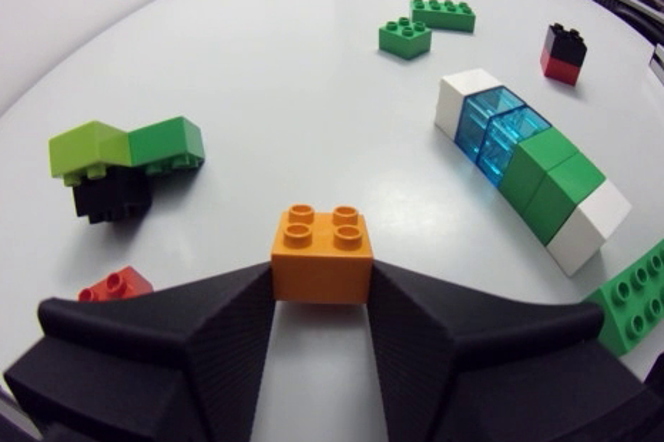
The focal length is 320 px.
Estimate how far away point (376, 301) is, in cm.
8.7
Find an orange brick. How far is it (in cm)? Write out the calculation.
Pixel: (322, 244)
Endpoints: (273, 251), (372, 257)
Apparent size = √((372 - 273)² + (257 - 251)²) = 99 px
Real size ≈ 3.1 cm
Depth = focal length × real size / apparent size = 320 × 3.1 / 99 = 10.0 cm
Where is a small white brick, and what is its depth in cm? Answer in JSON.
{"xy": [468, 83], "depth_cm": 15.3}
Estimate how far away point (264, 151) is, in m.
0.18
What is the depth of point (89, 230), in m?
0.15
